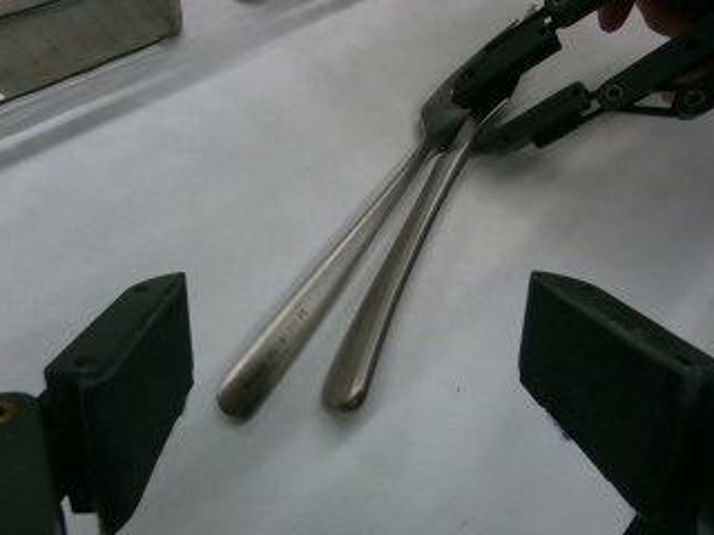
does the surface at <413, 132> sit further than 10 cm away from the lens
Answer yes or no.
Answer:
yes
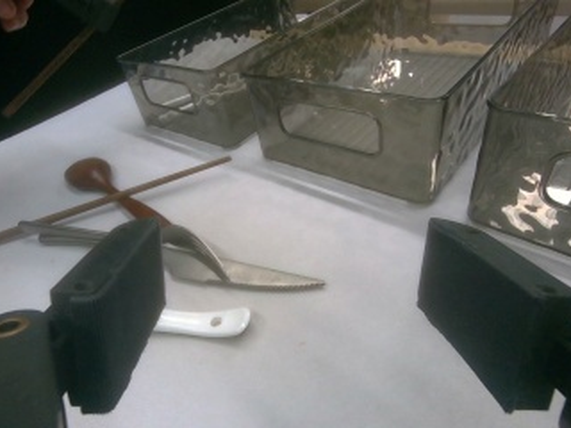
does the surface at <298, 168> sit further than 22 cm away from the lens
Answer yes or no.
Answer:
yes
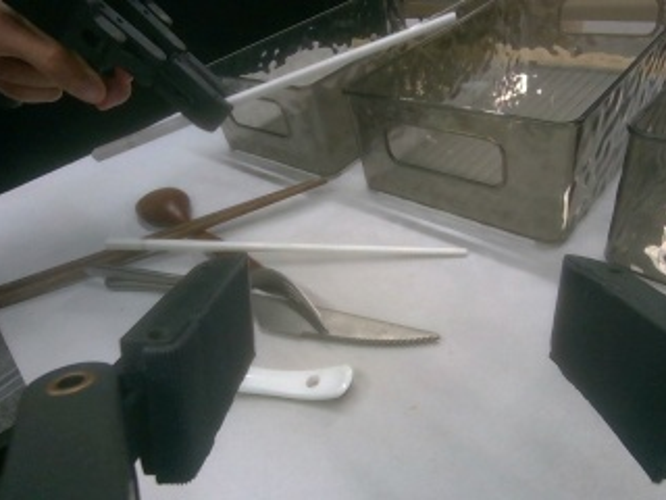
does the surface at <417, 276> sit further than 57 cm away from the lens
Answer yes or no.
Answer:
no
